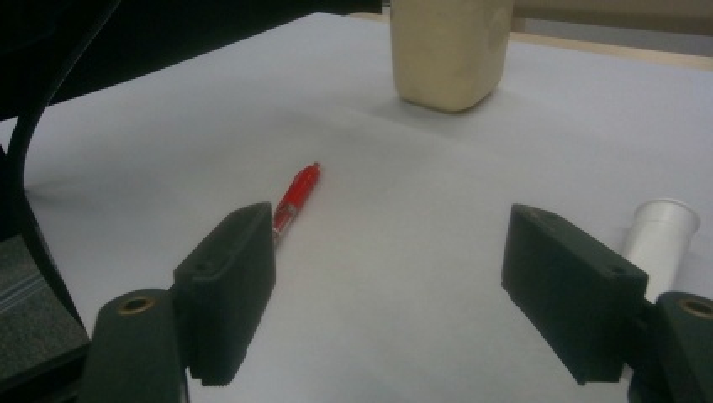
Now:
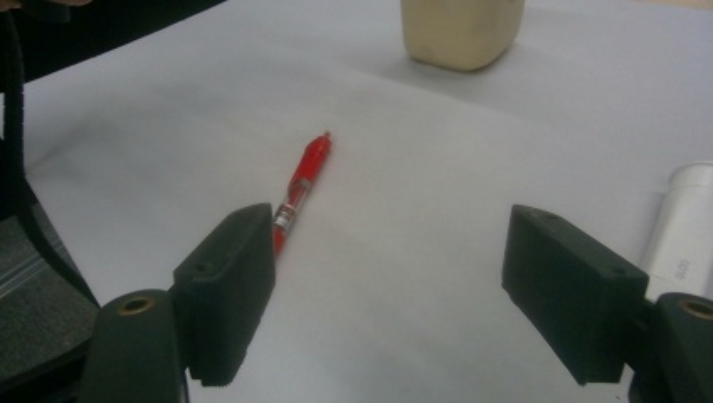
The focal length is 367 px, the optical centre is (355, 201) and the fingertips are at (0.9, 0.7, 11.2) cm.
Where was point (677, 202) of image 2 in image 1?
[639, 235]
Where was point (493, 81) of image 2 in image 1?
[477, 121]
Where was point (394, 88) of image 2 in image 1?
[383, 125]
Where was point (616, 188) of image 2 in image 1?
[585, 222]
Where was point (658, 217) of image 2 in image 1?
[623, 249]
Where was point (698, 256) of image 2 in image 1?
[656, 284]
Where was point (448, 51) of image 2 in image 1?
[435, 93]
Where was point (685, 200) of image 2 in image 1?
[645, 233]
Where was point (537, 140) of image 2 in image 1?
[515, 175]
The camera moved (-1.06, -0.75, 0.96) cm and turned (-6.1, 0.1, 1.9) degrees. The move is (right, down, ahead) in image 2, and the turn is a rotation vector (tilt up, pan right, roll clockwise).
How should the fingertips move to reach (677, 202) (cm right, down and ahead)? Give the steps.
Same point in image 1: (639, 235)
Lens distortion: small
With the camera's turn undone = (639, 235) rotated by (6.1, -0.1, -1.9) degrees = (638, 186)
Parallax in x = 638 - 677 = -39 px
Pixels from centre = 638 - 355 = 283 px
Depth = (focal length × move right - pixels from centre × move ahead) / parallax = (367 × (-1.06) - 283 × 0.96) / (-39) = (-389.02 - 271.68) / (-39) = -660.7 / (-39) = 16.9 cm
Right of the camera ≈ 15.0 cm
Down from the camera ≈ 0.1 cm
From the fingertips = (right, down, depth) - fingertips = (15.0, 0.1, 16.9) - (0.9, 0.7, 11.2) = (14.1, -0.6, 5.7) cm
Would the fingertips close on that exact spot? no
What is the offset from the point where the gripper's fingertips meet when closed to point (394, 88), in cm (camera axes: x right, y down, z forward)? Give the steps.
Same point in image 1: (383, 125)
Lens distortion: small
With the camera's turn undone = (383, 125) rotated by (6.1, -0.1, -1.9) degrees = (380, 82)
Parallax in x = 380 - 394 = -14 px
Pixels from centre = 380 - 355 = 25 px
Depth = (focal length × move right - pixels from centre × move ahead) / parallax = (367 × (-1.06) - 25 × 0.96) / (-14) = (-389.02 - 24) / (-14) = -413.02 / (-14) = 29.5 cm
Right of the camera = (x - centre x) × depth / focal length = (394 - 355) × 29.5 / 367 = 3.1 cm
Down from the camera = (y - centre y) × depth / focal length = (88 - 201) × 29.5 / 367 = -9.1 cm
From the fingertips = (right, down, depth) - fingertips = (3.1, -9.1, 29.5) - (0.9, 0.7, 11.2) = (2.2, -9.8, 18.3) cm
Would the fingertips close on that exact spot? no
